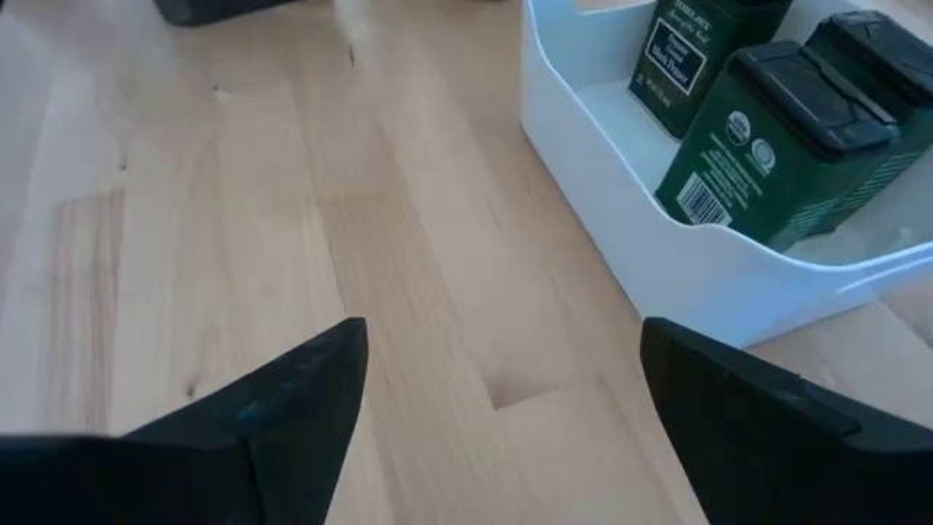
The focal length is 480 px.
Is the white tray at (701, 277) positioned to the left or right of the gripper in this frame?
Confirmed: right.

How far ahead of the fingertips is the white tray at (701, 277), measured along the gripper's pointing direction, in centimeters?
The white tray at (701, 277): 5.2 cm.

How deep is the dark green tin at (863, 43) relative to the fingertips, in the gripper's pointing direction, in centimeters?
10.6 cm.

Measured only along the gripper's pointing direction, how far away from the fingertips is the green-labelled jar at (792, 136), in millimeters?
I'd say 70 mm.

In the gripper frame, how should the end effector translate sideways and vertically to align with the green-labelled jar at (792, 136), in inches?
It's 4.0 in to the right and 1.6 in up.

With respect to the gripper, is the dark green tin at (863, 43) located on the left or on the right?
Right!

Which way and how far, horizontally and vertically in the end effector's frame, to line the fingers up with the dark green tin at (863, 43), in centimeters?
To center the dark green tin at (863, 43) on the tool axis, the gripper moves 14.4 cm to the right and 7.2 cm up.

